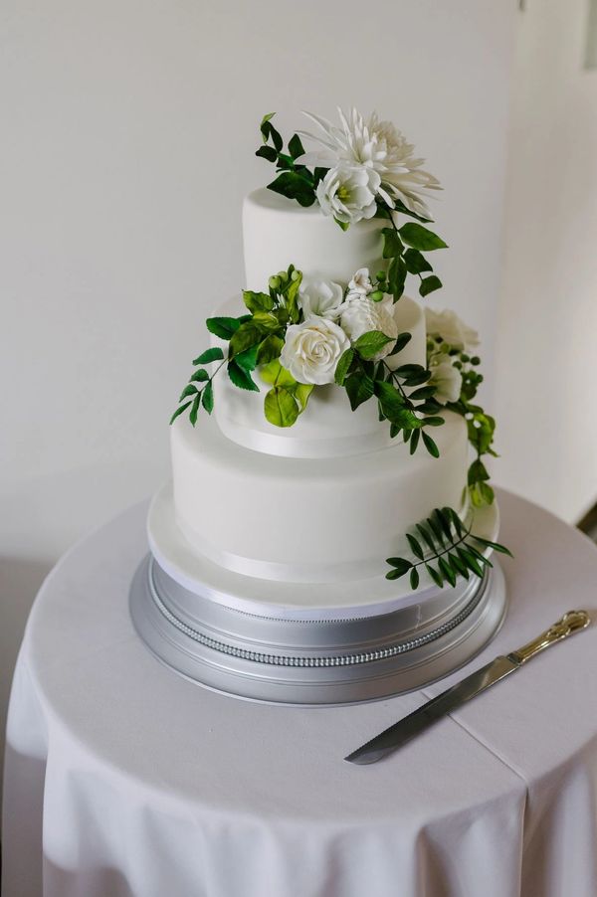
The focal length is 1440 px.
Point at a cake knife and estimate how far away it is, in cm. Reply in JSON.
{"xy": [466, 690], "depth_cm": 135.7}
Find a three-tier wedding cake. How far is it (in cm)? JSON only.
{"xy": [326, 449], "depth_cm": 136.3}
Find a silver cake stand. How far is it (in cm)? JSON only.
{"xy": [292, 636], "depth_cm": 136.1}
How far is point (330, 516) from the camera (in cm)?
134.0
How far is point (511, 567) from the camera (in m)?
1.571
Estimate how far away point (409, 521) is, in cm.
138.3
